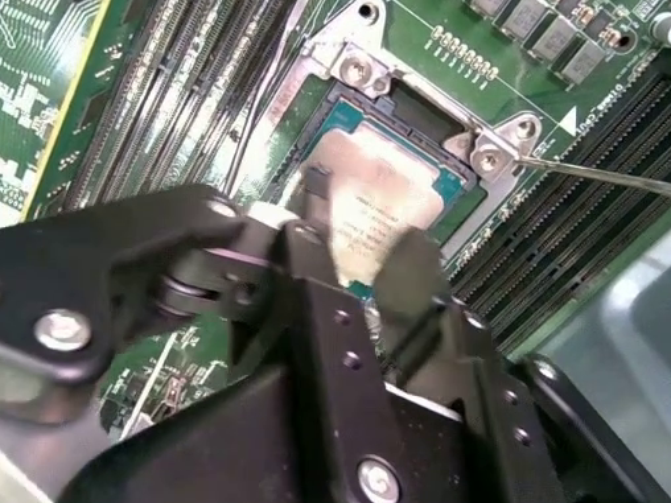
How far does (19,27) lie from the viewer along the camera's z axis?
0.457 feet

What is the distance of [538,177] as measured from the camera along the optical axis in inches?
6.40

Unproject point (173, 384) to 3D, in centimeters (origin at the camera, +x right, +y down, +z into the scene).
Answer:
(-6.5, 5.3, 20.6)

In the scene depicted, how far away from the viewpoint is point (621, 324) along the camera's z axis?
6.86 inches

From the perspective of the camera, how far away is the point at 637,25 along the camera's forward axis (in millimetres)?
141

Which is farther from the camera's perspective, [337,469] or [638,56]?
[638,56]

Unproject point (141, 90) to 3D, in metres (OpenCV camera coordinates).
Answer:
(-0.054, -0.045, 0.145)

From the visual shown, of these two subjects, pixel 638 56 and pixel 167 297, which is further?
pixel 638 56

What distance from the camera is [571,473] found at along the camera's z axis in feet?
0.33

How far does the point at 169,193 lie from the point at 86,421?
0.168 feet

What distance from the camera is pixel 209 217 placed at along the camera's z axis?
0.10 metres

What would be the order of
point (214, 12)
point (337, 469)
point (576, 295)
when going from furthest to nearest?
point (576, 295)
point (214, 12)
point (337, 469)

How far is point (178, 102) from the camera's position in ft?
0.48

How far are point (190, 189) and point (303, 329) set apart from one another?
4.4 centimetres

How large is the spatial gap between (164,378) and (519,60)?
0.547 feet

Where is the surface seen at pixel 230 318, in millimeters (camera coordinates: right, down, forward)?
(-22, 14, 107)

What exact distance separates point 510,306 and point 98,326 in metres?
0.15

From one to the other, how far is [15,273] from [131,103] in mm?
93

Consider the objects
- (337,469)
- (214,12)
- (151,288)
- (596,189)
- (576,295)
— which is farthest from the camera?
(576,295)

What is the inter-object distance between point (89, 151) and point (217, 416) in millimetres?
114

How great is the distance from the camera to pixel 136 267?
8.6cm

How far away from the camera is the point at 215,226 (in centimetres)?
10.3

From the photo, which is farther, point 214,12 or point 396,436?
point 214,12
